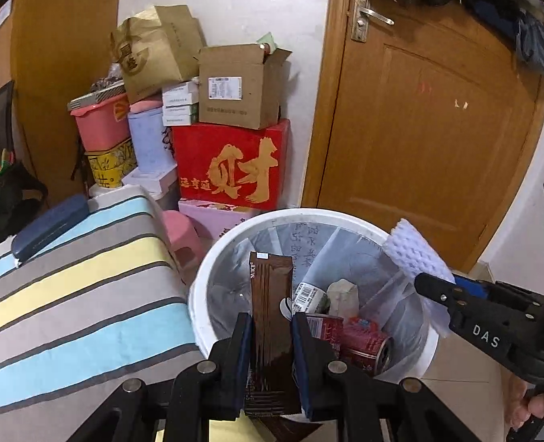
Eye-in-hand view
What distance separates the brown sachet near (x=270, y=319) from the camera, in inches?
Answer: Approx. 4.2 in
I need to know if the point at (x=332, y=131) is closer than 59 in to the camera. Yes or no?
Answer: Yes
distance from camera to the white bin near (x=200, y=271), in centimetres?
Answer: Approx. 21.8 cm
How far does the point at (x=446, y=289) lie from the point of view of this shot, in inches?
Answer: Approx. 5.2 in
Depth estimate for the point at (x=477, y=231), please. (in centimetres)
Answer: Approx. 80.0 cm
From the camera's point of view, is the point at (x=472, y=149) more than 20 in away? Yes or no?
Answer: Yes
